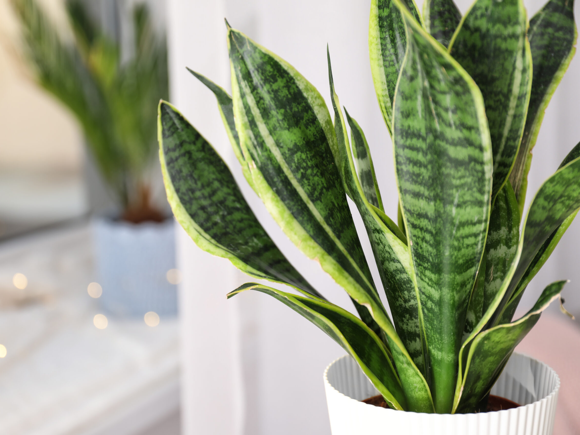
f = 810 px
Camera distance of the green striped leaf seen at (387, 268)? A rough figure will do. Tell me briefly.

Depth: 0.52 m.

